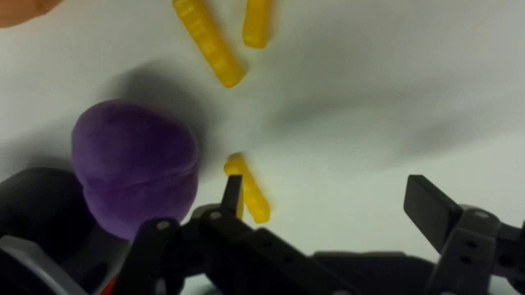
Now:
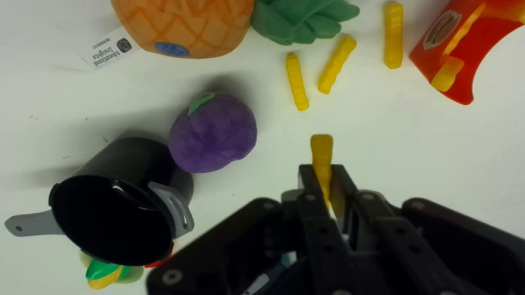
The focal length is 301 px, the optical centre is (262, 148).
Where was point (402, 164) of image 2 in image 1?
[446, 155]
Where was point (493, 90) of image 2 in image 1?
out of view
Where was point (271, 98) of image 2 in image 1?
[187, 77]
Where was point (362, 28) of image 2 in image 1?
out of view
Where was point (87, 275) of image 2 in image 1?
out of view
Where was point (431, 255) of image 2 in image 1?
on the gripper
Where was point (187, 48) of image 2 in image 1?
out of view
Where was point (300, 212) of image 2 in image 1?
on the gripper
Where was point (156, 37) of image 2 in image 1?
out of view
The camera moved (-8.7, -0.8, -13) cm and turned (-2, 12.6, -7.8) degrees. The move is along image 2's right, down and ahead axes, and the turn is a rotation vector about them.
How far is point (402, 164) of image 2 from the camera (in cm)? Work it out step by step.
Match in image 1: (446, 155)
Lens distortion: small
With the camera's turn undone = (446, 155) rotated by (2, -12.6, 7.8) degrees = (363, 163)
Disparity in x = 363 − 402 = -39 px
Pixels from centre = 363 − 262 = 101 px
Depth = (focal length × move right − pixels from centre × move ahead) / disparity = (301 × (-8.7) − 101 × (-13)) / (-39) = (-2618.7 − (-1313)) / (-39) = -1305.7 / (-39) = 33.5 cm
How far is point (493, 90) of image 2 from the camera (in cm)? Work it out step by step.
Match in image 1: out of view, so can't triangulate
Depth by eye ≈ 28.5 cm
